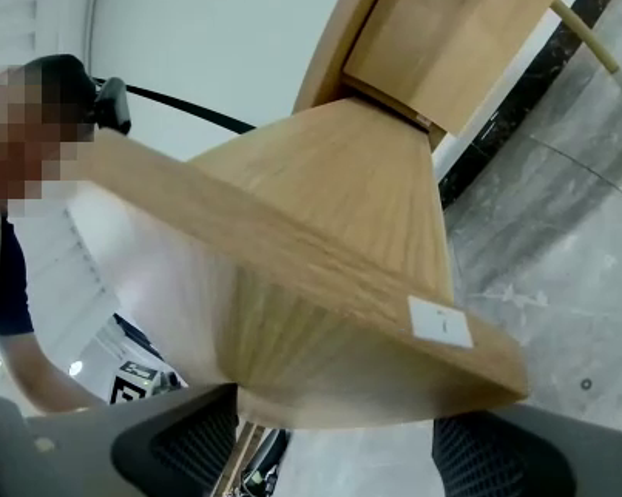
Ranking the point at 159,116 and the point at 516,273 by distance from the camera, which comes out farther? The point at 159,116
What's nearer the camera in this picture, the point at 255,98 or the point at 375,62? The point at 375,62
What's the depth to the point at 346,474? 18.6 inches
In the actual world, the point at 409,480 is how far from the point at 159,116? 77.9 inches
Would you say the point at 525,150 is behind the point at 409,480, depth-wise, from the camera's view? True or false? True
